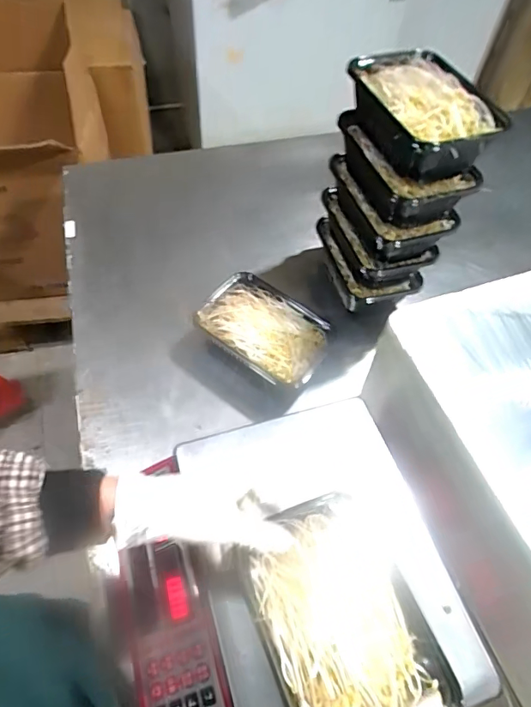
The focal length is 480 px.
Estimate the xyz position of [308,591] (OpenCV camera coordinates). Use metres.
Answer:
(0.034, 0.186, 0.377)

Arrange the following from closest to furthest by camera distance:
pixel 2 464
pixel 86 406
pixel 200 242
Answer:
pixel 2 464
pixel 86 406
pixel 200 242

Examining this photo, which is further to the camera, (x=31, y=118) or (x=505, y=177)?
(x=31, y=118)

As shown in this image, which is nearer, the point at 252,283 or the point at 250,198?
the point at 252,283

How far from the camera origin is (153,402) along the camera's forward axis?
2.193 ft

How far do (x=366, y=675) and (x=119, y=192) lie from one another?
0.815 metres

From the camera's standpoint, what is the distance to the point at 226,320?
0.658 m

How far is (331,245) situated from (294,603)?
536 millimetres

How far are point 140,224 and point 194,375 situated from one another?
321 mm

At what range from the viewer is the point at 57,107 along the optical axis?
1371 mm

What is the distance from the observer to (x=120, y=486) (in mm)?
343

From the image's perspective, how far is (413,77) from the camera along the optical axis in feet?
1.740

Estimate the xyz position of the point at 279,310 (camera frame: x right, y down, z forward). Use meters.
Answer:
(0.019, -0.061, 0.669)

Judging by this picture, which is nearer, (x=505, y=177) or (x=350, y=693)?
(x=350, y=693)

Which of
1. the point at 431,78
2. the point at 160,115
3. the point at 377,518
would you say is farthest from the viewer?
the point at 160,115

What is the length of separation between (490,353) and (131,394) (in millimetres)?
460

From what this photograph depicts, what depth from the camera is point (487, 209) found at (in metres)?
0.919

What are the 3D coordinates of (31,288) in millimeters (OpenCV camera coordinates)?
(-733, -203, 1492)

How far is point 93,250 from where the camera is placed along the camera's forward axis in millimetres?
826

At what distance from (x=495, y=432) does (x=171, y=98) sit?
2416 millimetres

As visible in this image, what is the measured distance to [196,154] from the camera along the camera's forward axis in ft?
3.072

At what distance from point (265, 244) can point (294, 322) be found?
0.218 meters

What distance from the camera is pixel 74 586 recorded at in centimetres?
52.9
